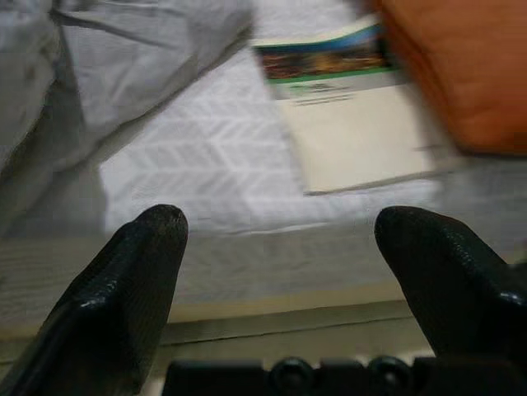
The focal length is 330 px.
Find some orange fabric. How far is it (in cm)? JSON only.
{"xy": [462, 49], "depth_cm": 35.1}
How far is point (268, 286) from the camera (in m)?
0.436
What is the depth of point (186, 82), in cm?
40.0
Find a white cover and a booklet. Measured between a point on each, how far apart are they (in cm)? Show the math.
White cover: at (211, 154), depth ≈ 34.7 cm
Booklet: at (365, 129), depth ≈ 37.7 cm
Difference across the image ≈ 17.3 cm
Depth difference = 37.7 - 34.7 = 3.0 cm
Straight-line distance = sqrt(difference across the image^2 + depth difference^2) = sqrt(17.3^2 + 3.0^2) = 17.6 cm
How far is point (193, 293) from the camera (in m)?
0.430
